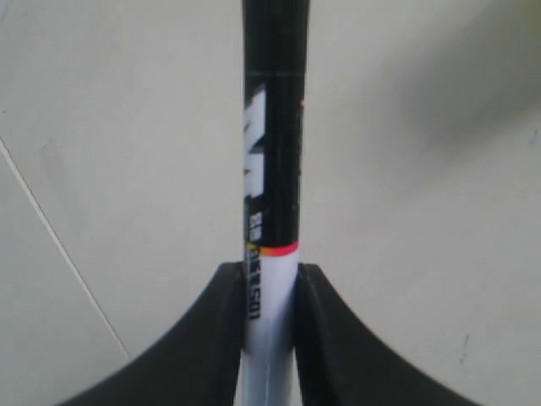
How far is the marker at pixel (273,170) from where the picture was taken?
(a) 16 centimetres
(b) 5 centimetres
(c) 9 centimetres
c
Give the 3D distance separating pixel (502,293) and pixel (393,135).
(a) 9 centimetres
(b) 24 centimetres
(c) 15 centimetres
a
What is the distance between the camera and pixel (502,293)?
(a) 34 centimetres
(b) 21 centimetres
b
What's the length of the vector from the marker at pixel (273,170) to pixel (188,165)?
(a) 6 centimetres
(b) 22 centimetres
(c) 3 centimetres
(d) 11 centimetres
b
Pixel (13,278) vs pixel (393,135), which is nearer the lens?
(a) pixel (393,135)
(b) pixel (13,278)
a
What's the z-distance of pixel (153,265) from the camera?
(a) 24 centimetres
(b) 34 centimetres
b
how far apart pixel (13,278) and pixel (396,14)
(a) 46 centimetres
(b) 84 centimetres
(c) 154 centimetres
a
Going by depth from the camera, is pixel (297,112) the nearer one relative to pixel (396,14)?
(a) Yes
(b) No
a
